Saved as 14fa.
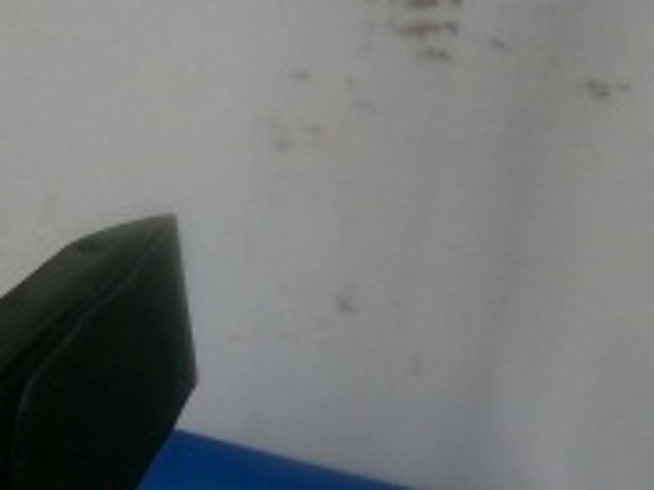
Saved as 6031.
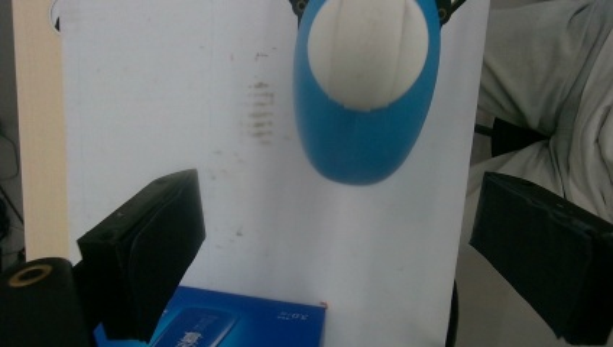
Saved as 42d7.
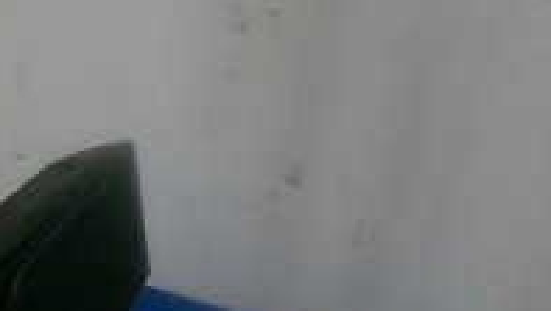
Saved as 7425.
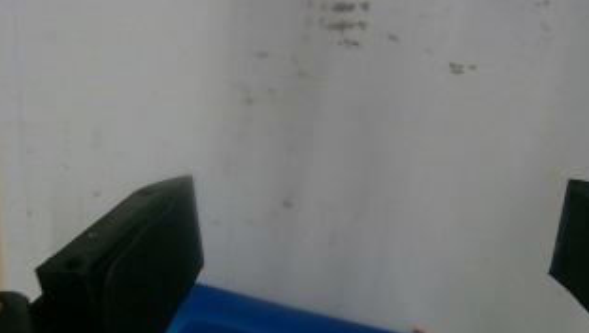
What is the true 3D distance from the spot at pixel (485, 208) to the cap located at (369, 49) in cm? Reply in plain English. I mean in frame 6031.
It's about 5.6 cm.
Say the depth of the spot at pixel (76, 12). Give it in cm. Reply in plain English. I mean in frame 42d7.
Around 31.0 cm.
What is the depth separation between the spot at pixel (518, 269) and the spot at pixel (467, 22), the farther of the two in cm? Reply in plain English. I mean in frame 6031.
24.7 cm.
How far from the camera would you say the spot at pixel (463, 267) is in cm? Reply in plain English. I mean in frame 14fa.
About 32.5 cm from the camera.
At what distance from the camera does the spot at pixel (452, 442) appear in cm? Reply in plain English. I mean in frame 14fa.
Roughly 34.2 cm.
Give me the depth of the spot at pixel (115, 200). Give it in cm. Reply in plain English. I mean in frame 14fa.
I'd estimate 37.9 cm.
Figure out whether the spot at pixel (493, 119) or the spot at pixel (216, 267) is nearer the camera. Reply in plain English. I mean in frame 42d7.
Going with the spot at pixel (493, 119).
